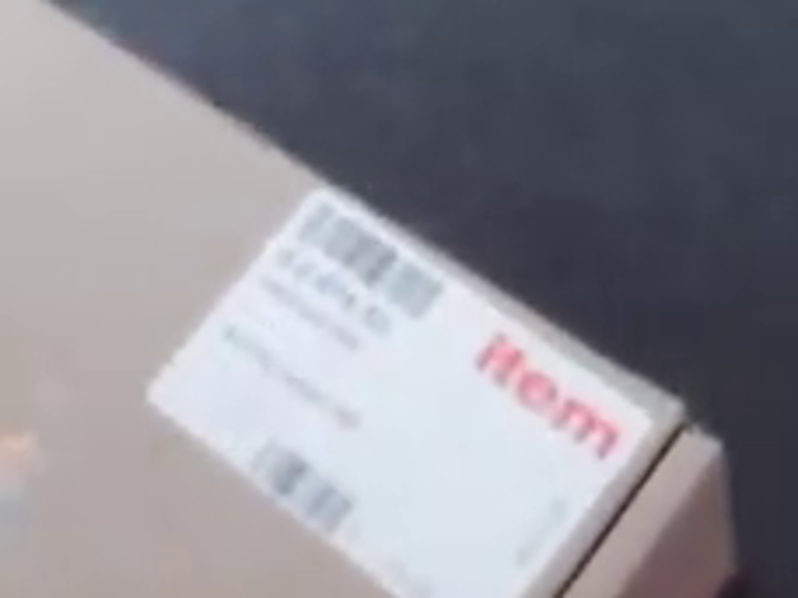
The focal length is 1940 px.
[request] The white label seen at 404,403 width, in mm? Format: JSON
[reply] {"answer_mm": 45}
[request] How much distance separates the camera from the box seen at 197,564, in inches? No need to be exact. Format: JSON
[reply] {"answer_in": 11}
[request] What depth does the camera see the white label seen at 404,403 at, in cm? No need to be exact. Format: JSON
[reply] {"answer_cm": 29}
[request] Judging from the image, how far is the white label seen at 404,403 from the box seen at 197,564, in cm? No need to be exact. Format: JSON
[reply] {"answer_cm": 4}
